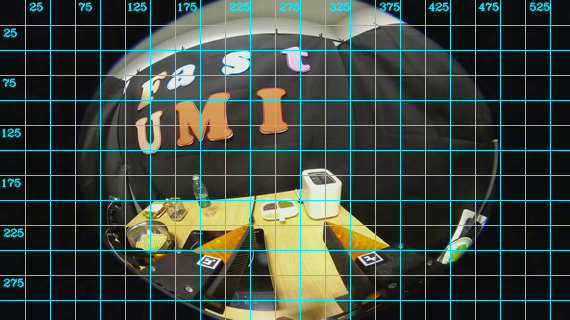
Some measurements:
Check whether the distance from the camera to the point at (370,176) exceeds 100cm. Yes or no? no
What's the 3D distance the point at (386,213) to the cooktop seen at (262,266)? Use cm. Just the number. 77.5
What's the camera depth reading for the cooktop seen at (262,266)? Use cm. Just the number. 24.5
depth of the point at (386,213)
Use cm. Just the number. 65.0
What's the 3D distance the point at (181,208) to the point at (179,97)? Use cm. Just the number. 76.8
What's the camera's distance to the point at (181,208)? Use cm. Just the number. 58.0
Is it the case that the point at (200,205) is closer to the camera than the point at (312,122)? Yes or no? yes
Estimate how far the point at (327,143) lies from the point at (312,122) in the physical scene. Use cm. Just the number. 17.7
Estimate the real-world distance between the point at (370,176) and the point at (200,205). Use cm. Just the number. 95.1
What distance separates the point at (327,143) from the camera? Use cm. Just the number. 86.5
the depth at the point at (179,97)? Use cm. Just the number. 62.9
